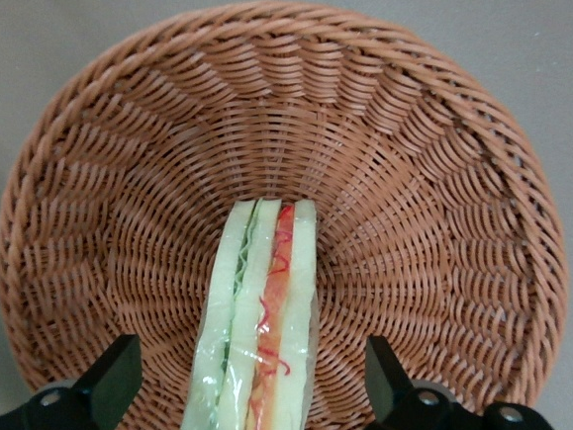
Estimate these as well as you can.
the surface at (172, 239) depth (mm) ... 236
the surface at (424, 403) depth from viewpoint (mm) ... 102
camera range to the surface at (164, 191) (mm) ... 231
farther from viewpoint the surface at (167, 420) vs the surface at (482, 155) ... surface at (167, 420)
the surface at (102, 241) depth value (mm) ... 241
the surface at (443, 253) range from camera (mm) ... 229
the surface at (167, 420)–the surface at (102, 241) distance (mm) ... 126
